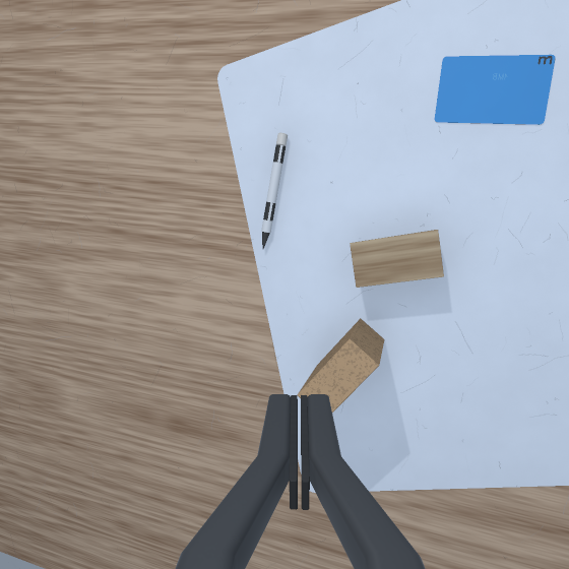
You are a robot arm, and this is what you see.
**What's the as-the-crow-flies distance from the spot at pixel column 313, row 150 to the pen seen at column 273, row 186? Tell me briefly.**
0.050 meters

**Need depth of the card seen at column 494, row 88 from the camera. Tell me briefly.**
Approximately 0.350 meters.

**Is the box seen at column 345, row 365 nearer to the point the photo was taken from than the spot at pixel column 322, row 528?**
yes

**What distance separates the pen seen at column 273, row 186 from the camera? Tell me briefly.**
Roughly 0.404 meters.

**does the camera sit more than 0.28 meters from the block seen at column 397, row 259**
yes

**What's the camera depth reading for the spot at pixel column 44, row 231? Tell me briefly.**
The depth is 0.500 meters.

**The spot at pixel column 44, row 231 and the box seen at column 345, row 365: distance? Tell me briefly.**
Around 0.398 meters.

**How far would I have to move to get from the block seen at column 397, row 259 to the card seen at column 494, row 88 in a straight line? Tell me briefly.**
Best guess: 0.163 meters.

